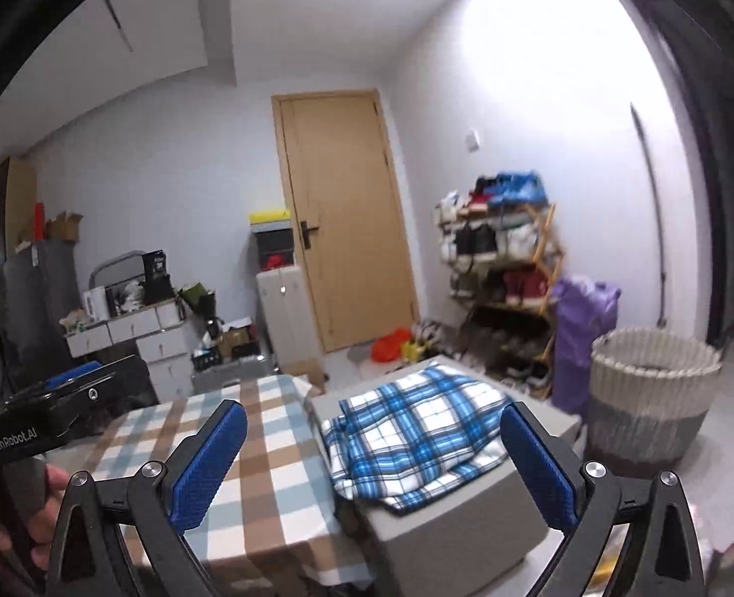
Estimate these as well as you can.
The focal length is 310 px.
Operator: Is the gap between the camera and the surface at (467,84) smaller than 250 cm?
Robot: Yep.
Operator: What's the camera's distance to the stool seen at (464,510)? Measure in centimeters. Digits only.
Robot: 30.7
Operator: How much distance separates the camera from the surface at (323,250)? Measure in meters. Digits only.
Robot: 2.164
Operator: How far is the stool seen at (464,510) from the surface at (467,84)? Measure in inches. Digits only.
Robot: 70.3
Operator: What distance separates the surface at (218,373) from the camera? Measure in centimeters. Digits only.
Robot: 145.9
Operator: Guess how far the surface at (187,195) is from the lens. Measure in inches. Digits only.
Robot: 68.8
